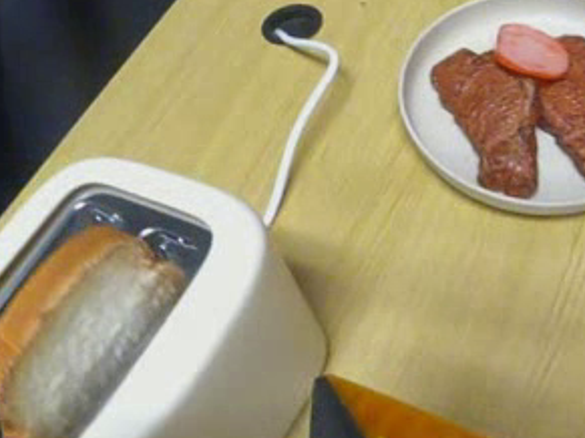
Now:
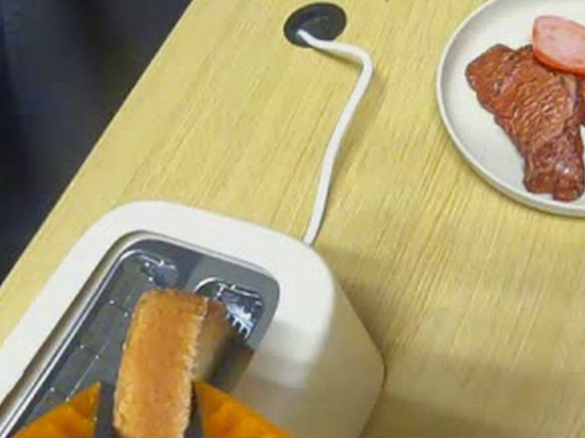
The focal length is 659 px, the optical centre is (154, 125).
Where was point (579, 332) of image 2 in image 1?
[521, 324]
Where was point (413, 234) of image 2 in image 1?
[365, 222]
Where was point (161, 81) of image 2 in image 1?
[141, 71]
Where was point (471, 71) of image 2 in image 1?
[435, 72]
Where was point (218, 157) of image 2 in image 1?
[187, 143]
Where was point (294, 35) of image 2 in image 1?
[271, 33]
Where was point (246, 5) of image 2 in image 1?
[228, 4]
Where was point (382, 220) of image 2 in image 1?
[338, 207]
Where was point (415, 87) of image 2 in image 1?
[380, 85]
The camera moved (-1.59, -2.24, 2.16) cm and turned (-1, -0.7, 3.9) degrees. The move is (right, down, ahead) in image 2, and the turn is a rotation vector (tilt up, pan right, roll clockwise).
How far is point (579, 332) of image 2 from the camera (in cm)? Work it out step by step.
Match in image 1: (521, 324)
Lens distortion: too large to triangulate
Estimated depth ≈ 29.3 cm
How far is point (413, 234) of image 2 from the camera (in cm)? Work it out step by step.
Match in image 1: (365, 222)
Lens distortion: too large to triangulate
Estimated depth ≈ 38.8 cm
